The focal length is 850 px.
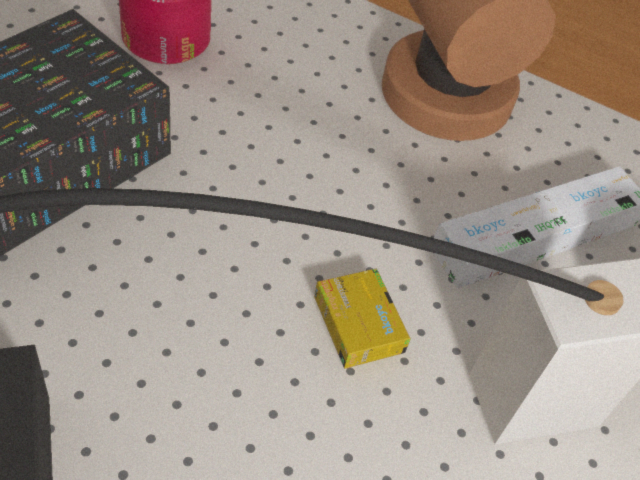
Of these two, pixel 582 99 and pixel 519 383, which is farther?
pixel 582 99

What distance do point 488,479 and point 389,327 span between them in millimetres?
133

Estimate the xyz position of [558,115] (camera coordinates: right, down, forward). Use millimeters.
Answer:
(245, -128, 870)

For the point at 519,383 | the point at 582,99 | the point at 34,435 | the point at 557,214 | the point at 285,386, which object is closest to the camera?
the point at 34,435

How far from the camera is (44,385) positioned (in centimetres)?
58.3

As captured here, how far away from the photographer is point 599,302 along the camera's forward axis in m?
0.54

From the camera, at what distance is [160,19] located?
794mm

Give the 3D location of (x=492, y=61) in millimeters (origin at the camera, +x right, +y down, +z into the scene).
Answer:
(155, -161, 763)

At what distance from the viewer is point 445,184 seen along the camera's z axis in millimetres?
790

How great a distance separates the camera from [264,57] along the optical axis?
0.87 m

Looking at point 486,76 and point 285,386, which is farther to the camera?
point 486,76

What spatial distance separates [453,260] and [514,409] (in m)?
0.16

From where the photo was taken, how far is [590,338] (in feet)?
1.73

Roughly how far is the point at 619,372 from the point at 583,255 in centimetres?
20.2

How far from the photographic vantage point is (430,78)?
0.81 metres

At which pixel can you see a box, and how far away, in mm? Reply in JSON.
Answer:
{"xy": [542, 223], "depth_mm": 726}

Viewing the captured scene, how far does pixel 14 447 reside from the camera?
505 mm

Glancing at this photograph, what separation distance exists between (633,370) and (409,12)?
1.77m
